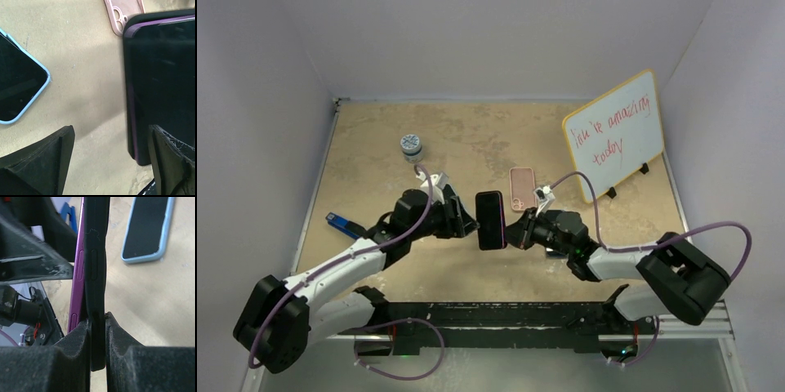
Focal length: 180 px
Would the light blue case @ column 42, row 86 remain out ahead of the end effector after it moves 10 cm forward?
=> no
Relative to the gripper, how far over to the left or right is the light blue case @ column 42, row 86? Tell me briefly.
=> Approximately 8.1 cm left.
